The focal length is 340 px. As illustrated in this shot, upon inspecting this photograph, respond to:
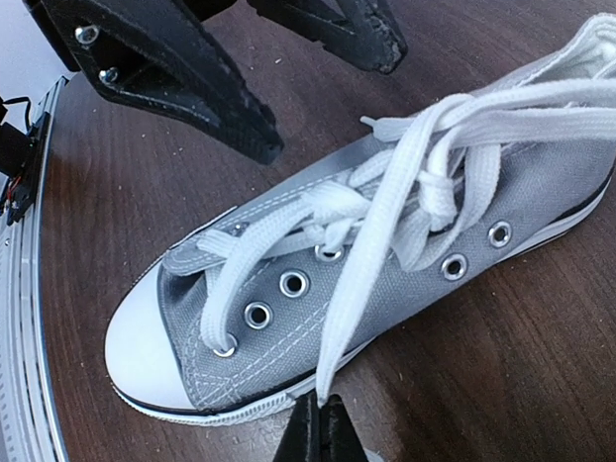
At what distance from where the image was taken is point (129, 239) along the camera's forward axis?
211 millimetres

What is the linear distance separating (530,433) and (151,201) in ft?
0.822

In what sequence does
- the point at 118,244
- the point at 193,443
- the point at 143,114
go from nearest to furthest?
the point at 193,443
the point at 118,244
the point at 143,114

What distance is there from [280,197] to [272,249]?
27mm

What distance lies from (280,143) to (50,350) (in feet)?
0.900

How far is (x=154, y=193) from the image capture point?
218mm

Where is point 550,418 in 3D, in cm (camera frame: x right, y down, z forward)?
(9.4, 7.4, 9.3)

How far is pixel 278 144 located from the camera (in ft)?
0.247

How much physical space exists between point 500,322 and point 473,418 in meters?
0.040

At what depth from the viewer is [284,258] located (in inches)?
4.22

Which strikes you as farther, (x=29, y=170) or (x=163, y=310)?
(x=29, y=170)

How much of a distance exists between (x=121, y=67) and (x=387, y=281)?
4.24 inches

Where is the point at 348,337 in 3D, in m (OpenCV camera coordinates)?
(0.009, 0.025, 0.075)

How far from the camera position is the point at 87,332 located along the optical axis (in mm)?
197

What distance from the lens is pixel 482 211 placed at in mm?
82

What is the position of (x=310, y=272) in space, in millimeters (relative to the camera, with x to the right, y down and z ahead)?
(1, 13, 107)

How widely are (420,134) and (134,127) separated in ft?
0.909

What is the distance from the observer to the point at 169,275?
0.419ft

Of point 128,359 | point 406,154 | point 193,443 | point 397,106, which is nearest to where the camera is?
point 406,154

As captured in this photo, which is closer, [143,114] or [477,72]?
[477,72]

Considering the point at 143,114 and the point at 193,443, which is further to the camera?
the point at 143,114

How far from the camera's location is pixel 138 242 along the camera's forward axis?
206mm

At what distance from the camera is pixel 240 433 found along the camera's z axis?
0.136 m
